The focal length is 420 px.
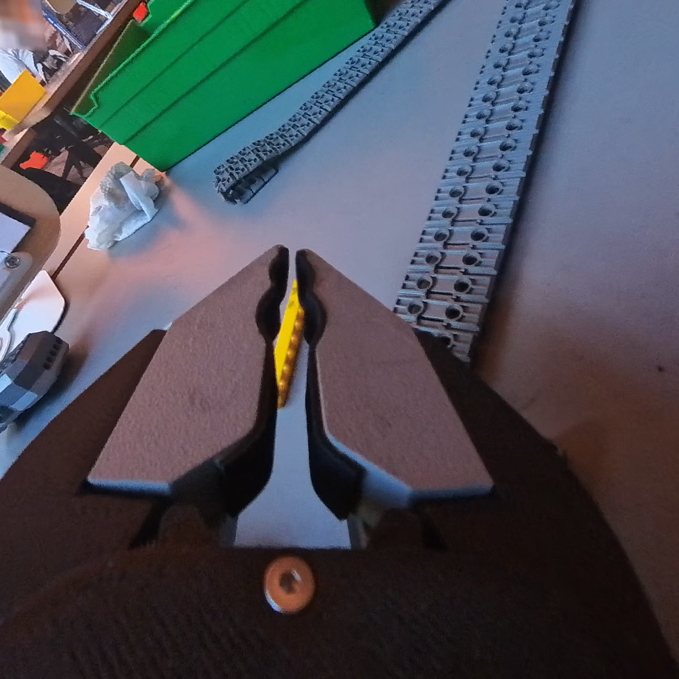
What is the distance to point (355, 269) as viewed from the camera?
0.708 ft

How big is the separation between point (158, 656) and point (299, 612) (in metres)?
0.016

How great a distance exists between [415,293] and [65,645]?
0.158 m

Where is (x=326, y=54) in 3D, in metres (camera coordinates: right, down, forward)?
(-0.012, -0.248, 0.333)

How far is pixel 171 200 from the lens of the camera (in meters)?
0.386

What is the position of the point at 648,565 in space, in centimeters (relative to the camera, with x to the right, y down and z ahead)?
(7.4, 5.3, 12.0)

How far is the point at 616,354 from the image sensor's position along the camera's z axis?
142mm

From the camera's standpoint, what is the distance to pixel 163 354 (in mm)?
86

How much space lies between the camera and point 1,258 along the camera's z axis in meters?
0.325

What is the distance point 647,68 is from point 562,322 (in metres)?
0.122

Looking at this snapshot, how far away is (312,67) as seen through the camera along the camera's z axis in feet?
1.121

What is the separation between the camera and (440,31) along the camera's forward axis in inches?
10.58

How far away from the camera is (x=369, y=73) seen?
0.945 feet

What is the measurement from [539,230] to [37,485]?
7.05 inches

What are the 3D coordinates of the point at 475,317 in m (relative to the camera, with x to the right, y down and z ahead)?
(0.050, -0.011, 0.164)

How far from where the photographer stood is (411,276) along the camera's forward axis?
189mm
